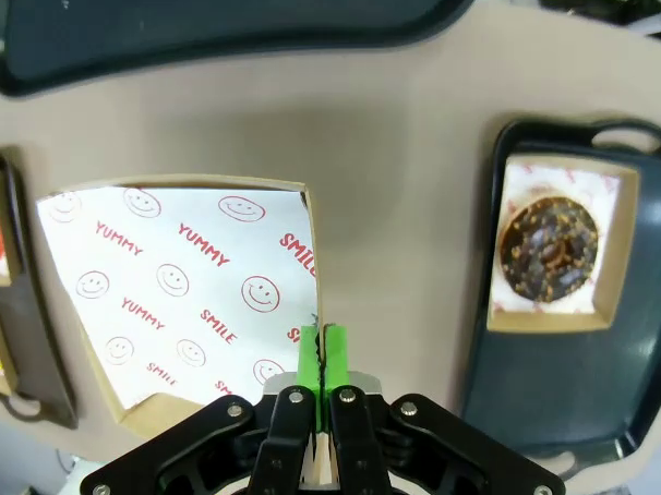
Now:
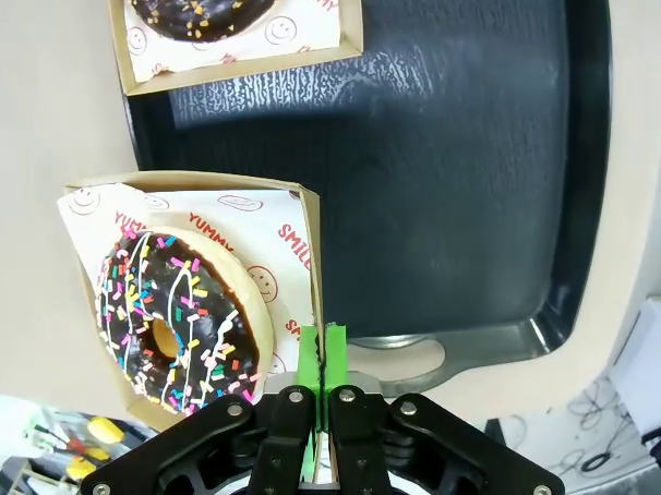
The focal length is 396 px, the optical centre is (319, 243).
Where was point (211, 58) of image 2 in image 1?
[528, 306]
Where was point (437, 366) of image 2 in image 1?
[571, 466]
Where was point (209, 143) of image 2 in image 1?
[502, 348]
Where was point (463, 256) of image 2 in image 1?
[600, 406]
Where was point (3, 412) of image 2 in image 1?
hidden
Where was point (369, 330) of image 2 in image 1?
[540, 448]
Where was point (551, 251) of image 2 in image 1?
[640, 400]
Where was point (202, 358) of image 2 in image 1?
hidden
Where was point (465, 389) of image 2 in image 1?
[573, 478]
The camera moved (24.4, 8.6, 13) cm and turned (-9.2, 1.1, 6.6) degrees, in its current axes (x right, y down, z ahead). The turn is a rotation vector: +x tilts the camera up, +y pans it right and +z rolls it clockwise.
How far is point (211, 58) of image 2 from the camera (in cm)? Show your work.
In image 1: (528, 306)
Lens distortion: too large to triangulate
Depth by eye ~ 19.7 cm
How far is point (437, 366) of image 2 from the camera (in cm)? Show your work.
In image 1: (571, 466)
Lens distortion: too large to triangulate
Depth by eye ~ 27.9 cm
